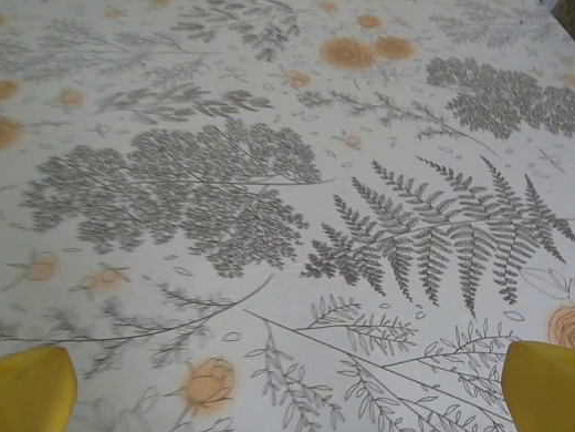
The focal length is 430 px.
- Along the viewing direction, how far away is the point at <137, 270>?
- 19.9 centimetres
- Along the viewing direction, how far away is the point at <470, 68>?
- 33.0 centimetres
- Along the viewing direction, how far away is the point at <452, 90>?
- 31.0 centimetres
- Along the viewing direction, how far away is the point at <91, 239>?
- 20.5 centimetres
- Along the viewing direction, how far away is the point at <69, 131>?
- 24.5 centimetres
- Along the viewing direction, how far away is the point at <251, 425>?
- 16.7 centimetres
